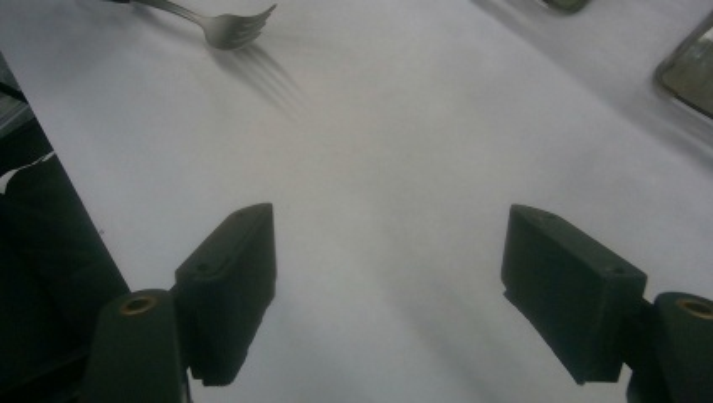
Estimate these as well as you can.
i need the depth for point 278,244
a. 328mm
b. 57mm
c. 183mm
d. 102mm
c. 183mm
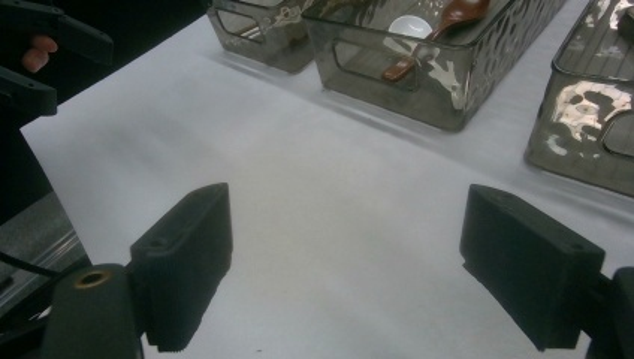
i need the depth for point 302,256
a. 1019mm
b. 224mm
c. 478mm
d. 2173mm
b. 224mm
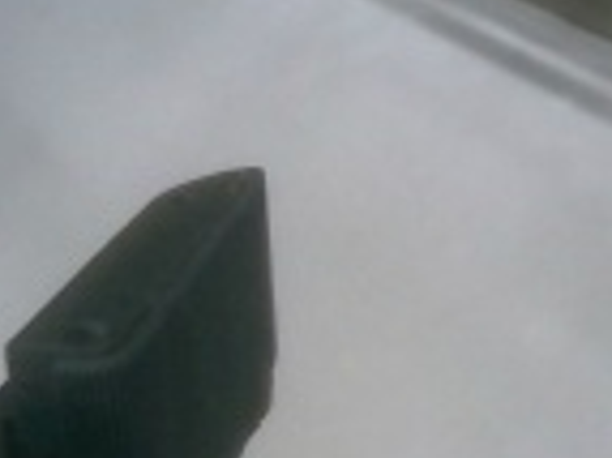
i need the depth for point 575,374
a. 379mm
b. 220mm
b. 220mm
